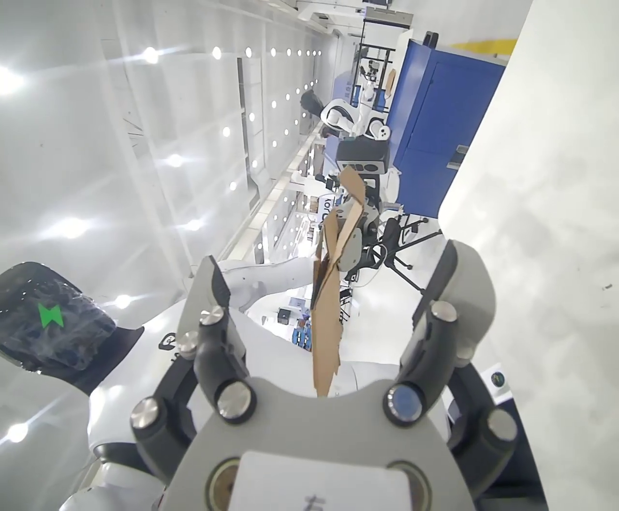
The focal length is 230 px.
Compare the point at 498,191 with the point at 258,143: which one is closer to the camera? The point at 498,191.
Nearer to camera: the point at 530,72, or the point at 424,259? The point at 530,72.
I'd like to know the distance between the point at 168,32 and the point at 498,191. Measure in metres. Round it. ~4.8m.
